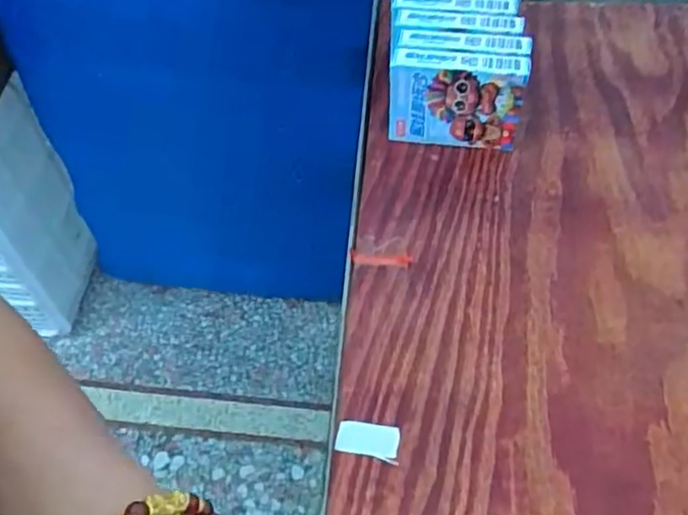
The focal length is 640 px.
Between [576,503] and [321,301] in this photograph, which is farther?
[321,301]

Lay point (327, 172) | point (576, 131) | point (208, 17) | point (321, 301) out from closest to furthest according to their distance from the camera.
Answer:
point (576, 131), point (208, 17), point (327, 172), point (321, 301)

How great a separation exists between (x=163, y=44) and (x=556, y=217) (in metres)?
0.588

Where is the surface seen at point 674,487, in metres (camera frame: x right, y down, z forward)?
(0.165, 0.115, 0.318)

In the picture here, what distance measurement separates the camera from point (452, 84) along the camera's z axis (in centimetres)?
43.3

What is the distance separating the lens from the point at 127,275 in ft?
3.905

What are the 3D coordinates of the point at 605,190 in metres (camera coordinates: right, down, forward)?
(0.182, -0.046, 0.444)

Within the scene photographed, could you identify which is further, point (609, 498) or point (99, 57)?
point (99, 57)

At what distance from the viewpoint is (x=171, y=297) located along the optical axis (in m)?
1.189

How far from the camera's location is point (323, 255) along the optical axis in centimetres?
113.2

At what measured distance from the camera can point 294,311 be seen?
1.159 meters

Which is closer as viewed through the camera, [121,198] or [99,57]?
[99,57]

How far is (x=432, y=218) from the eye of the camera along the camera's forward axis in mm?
434

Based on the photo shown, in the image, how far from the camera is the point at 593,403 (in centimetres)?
34.6

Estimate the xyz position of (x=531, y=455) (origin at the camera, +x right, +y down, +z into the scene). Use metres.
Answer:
(0.097, 0.102, 0.330)

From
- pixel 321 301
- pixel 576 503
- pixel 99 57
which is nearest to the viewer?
pixel 576 503

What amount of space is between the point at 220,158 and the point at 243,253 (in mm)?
202

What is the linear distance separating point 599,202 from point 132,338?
91.0cm

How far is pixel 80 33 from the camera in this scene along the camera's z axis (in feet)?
2.651

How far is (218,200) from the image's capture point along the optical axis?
42.07 inches

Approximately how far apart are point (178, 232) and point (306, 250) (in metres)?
0.226

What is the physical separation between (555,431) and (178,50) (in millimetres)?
687

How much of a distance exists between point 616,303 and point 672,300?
3.3cm
